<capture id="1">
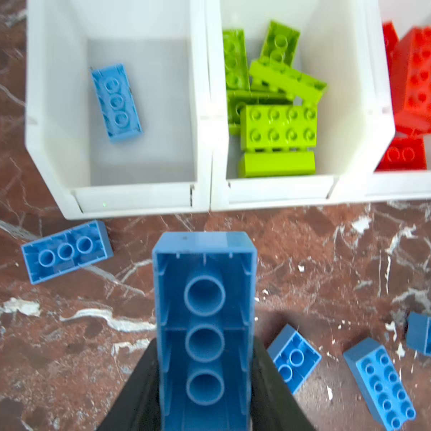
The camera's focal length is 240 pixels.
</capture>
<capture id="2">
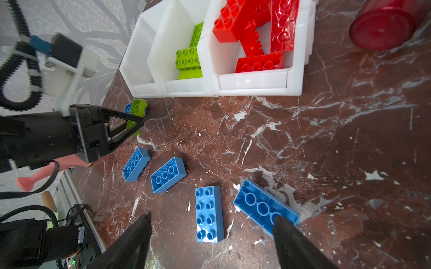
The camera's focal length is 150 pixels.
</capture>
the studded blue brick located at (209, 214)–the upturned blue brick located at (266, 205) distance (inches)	2.9
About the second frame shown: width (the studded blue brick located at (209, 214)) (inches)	1.4
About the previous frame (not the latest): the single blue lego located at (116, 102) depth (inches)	9.1
